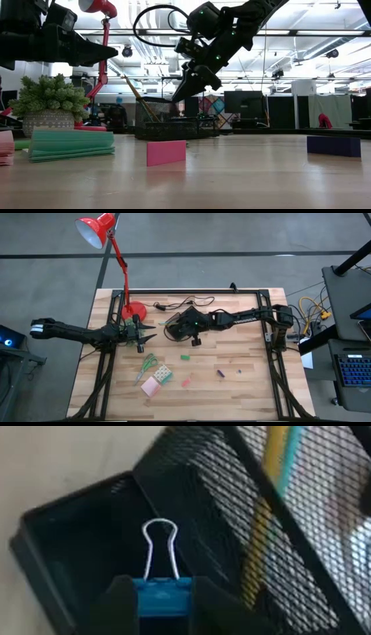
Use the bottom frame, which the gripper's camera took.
From this vantage point, how far off is point (110,524)?
(a) 20.2 centimetres (b) 9.8 centimetres
a
From this vantage point, how far off is point (64,474)?
(a) 20.3 centimetres (b) 61.1 centimetres (c) 35.2 centimetres
a
From this vantage point, how far off is the small blue binder clip near (162,598)?
(a) 10.4 centimetres (b) 20.6 centimetres
a
From this vantage point, how far off is point (43,517)?
(a) 16.7 centimetres (b) 3.5 centimetres (c) 5.9 centimetres (d) 9.9 centimetres
a
From this vantage point, how far off is point (6,449)?
(a) 37.6 centimetres (b) 19.3 centimetres
b
